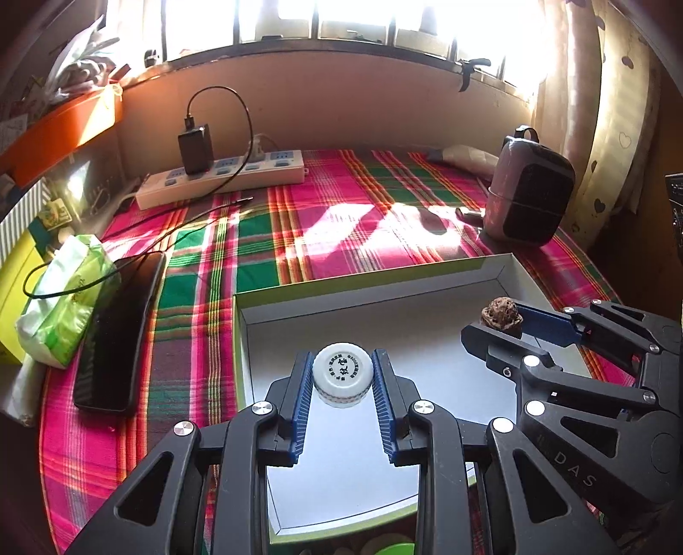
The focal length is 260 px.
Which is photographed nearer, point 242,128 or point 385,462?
point 385,462

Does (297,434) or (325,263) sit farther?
(325,263)

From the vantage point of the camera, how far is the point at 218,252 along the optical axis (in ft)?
0.779

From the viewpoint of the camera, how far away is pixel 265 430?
0.072 m

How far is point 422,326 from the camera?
0.194m

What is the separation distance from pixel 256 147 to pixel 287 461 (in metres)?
0.378

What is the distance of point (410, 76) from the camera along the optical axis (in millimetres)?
366

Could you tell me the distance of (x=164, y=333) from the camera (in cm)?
17.4

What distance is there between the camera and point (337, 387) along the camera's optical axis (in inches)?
4.10

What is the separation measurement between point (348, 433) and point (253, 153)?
0.357m

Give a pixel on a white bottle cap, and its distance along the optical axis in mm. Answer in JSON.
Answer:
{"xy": [342, 374], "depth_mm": 107}

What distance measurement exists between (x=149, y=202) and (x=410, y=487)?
0.435 m

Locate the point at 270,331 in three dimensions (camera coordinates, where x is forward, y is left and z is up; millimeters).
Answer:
(184, 51, -29)

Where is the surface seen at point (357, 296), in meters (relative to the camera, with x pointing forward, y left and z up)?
(0.193, -0.012, -0.004)

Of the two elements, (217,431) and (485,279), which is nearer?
(217,431)

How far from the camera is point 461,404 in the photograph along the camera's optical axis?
0.507 ft

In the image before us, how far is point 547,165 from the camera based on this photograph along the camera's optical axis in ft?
0.644

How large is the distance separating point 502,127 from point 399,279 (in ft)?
1.897
